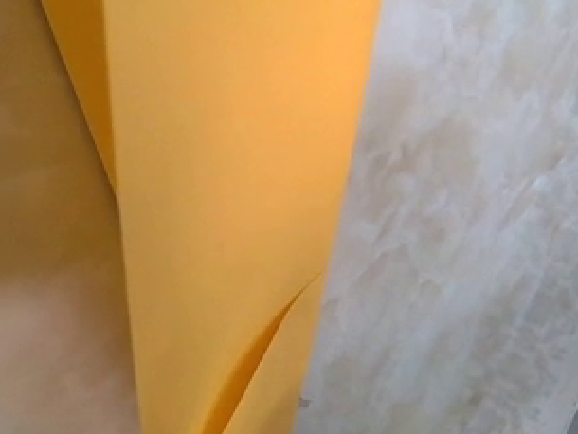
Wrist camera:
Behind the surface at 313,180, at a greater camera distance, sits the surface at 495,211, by 132 millimeters.
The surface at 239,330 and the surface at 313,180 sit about 32 millimeters from each other.
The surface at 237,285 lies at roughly 132 millimeters from the camera.
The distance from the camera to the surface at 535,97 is 266 millimeters.
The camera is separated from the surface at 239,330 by 138 millimeters.
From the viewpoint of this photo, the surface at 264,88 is 122 millimeters away.
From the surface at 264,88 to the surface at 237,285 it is 35 millimeters.
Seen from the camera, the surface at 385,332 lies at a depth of 237 millimeters.
